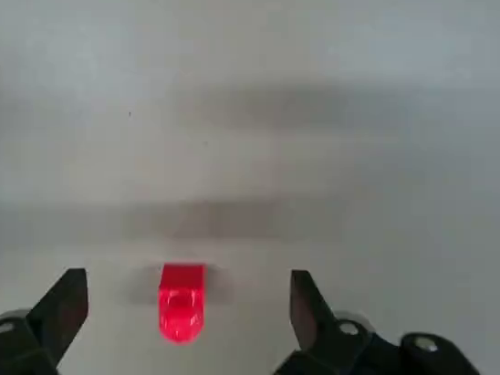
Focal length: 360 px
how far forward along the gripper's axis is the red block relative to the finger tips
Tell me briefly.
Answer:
The red block: 79 mm.
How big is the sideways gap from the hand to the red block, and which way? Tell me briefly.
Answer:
Something like 13 mm left.
